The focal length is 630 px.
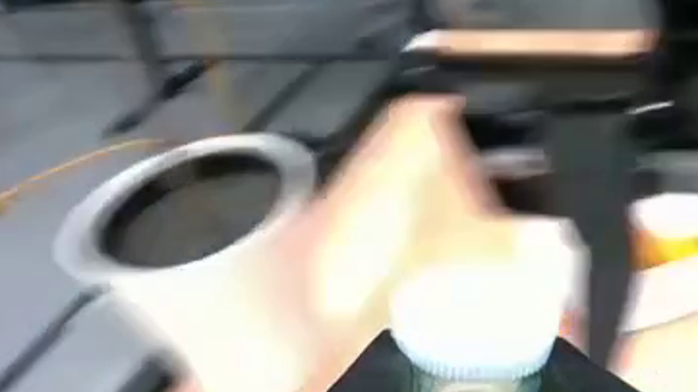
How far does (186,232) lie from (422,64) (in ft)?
1.466

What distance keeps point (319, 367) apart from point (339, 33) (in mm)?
3047

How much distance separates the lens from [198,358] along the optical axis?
1.251 ft

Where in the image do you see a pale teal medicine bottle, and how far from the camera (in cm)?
(466, 387), 8.7 cm

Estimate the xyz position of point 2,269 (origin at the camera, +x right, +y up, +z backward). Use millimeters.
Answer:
(-1152, -253, -2228)

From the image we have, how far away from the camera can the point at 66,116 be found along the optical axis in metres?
3.174

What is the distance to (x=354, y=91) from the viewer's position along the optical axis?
2.748m

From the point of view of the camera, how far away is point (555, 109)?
18.8 cm

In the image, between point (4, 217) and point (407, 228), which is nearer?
point (407, 228)

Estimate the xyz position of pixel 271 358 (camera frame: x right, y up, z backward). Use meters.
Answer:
(-0.047, -0.100, -0.386)

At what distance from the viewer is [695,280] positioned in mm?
364

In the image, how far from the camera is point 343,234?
0.550 metres

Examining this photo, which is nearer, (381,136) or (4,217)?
(381,136)

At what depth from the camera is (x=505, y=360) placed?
8.6 cm

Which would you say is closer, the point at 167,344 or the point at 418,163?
the point at 167,344

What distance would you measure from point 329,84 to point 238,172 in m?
2.499

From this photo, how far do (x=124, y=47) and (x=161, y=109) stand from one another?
3.209 ft

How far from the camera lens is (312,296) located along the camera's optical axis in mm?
395
